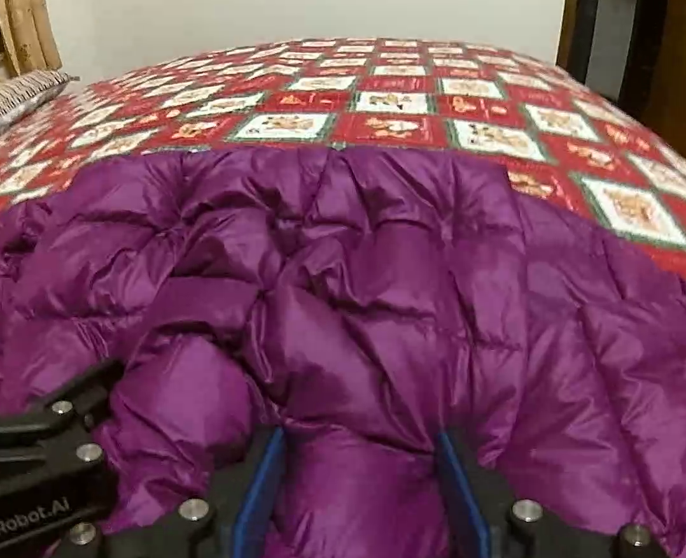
How far into the scene is the spot at pixel (233, 348), counting from the camera? Use a full sentence. -> The estimated depth of the spot at pixel (233, 348) from the camera is 12.3 centimetres.
How far are the spot at pixel (249, 512) and the spot at pixel (233, 348) from each other? Use a full sentence. -> The segment joining the spot at pixel (249, 512) and the spot at pixel (233, 348) has a length of 6.1 centimetres.
What's the 3D distance the spot at pixel (238, 393) to the spot at pixel (387, 216)? Use a full sentence. -> The segment joining the spot at pixel (238, 393) and the spot at pixel (387, 216) has a length of 9.7 centimetres.
Depth reading at the spot at pixel (222, 16)? Use a full sentence. -> Measured from the camera, the spot at pixel (222, 16) is 153.2 centimetres away.
Not the pixel distance, the real one: how far is the spot at pixel (222, 16) from the spot at pixel (646, 363)? Use a full sentence. -> In the real scene, the spot at pixel (222, 16) and the spot at pixel (646, 363) are separated by 207.1 centimetres, point to point.
how far away is the spot at pixel (306, 216) from the camera in this shot
Use a full sentence. -> Seen from the camera, the spot at pixel (306, 216) lies at a depth of 16.9 centimetres.
Which is the more distant of the spot at pixel (387, 216) and the spot at pixel (646, 363)? Use a full sentence. -> Comparing the spot at pixel (387, 216) with the spot at pixel (646, 363), the object at greater depth is the spot at pixel (387, 216).
is the spot at pixel (238, 393) closer than 6 centimetres to the camera
Reply YES or NO. -> NO.
